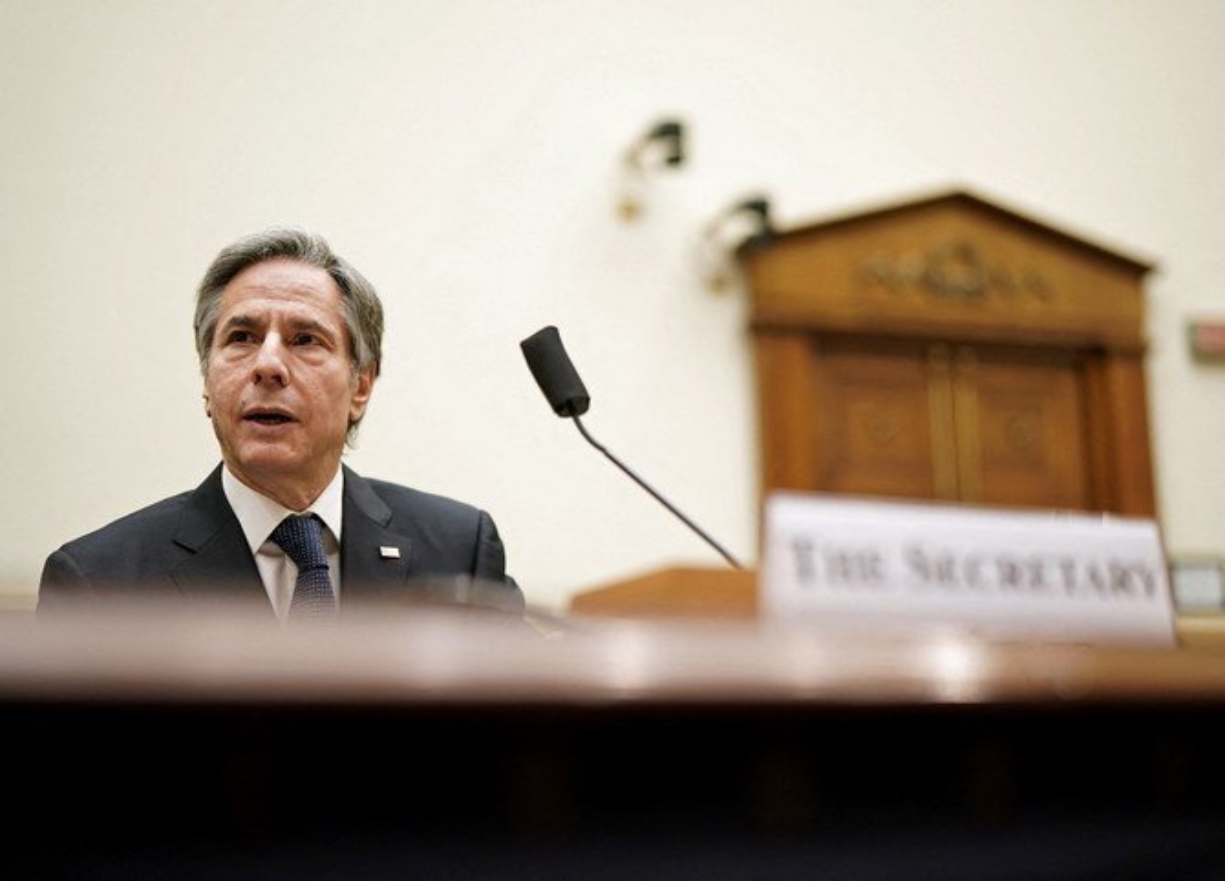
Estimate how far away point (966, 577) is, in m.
0.91
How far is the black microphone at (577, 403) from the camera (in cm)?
139.4
